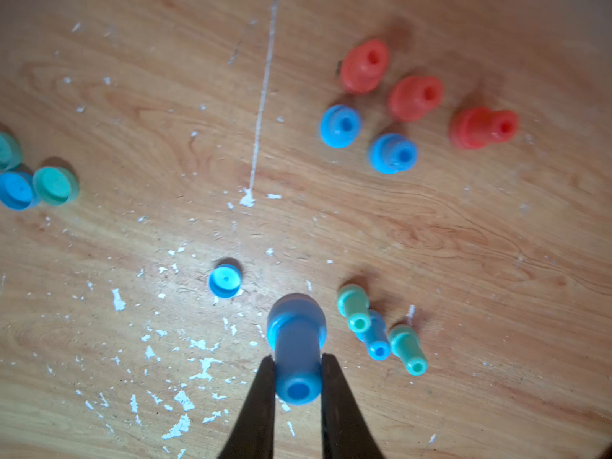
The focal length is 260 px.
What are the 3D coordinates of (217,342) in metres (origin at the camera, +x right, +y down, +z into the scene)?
(-0.081, 0.095, 0.232)

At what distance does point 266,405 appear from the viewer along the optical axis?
0.07 m

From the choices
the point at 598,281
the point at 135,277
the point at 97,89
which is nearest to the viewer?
the point at 97,89

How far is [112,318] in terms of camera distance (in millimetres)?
221

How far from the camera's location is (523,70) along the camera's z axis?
0.18 m

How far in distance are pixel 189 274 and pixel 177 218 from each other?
4.5 centimetres

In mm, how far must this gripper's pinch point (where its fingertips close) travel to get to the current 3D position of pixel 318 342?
11

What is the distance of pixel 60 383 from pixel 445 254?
0.36 metres

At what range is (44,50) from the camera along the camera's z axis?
16.4cm

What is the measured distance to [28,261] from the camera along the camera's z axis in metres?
0.20

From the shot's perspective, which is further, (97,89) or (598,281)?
(598,281)

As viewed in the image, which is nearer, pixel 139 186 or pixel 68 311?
pixel 139 186

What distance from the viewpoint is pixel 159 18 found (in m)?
0.16

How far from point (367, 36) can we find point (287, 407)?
11.95 inches

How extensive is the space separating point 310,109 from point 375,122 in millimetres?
49

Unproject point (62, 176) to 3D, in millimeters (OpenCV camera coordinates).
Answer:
(-176, -36, 180)

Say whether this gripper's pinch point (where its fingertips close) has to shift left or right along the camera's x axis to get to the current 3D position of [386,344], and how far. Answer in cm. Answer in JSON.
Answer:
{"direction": "right", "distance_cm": 6.3}

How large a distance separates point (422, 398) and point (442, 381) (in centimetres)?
2.6

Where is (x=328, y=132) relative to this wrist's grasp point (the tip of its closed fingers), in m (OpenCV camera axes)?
(0.016, -0.108, 0.072)

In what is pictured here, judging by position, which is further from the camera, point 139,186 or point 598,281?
point 598,281

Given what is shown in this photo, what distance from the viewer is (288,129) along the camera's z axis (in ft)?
0.61

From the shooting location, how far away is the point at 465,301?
0.23 metres

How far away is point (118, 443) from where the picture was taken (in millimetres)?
260

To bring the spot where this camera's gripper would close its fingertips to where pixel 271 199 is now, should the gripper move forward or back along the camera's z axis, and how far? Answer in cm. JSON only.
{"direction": "forward", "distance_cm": 10.3}

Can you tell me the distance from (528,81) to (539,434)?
32.8cm

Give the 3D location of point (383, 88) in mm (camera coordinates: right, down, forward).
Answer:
(55, -93, 180)

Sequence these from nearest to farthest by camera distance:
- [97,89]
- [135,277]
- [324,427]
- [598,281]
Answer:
1. [324,427]
2. [97,89]
3. [135,277]
4. [598,281]
